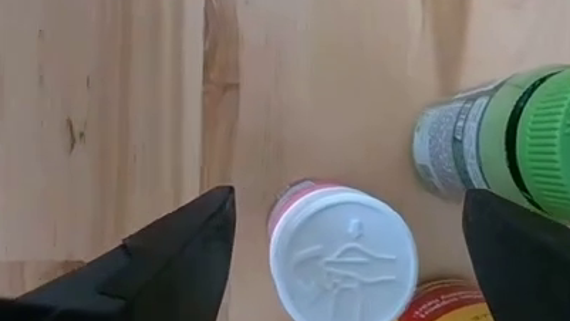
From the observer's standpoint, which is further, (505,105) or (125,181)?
(125,181)

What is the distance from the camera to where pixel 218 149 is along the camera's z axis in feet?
0.683

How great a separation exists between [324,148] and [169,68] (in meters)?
0.077

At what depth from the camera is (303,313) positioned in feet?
0.397

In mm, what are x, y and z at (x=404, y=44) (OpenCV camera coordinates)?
(56, -54, 210)

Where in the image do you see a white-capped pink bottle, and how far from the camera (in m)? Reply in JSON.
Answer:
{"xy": [340, 262], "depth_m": 0.123}

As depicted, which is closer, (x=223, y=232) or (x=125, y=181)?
(x=223, y=232)

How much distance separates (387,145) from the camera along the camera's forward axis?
0.212 m

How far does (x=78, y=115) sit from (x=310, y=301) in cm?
13.7

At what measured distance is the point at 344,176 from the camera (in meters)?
0.212

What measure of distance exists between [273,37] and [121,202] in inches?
3.88

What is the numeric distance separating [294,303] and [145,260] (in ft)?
0.195

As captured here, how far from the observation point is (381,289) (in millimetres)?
123

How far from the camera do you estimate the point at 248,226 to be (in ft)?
0.689

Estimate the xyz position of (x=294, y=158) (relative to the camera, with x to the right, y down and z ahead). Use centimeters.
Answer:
(0.5, -0.1, 21.0)

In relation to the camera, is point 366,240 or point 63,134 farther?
point 63,134

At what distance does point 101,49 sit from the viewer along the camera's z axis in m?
0.201

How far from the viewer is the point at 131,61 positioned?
0.665 feet
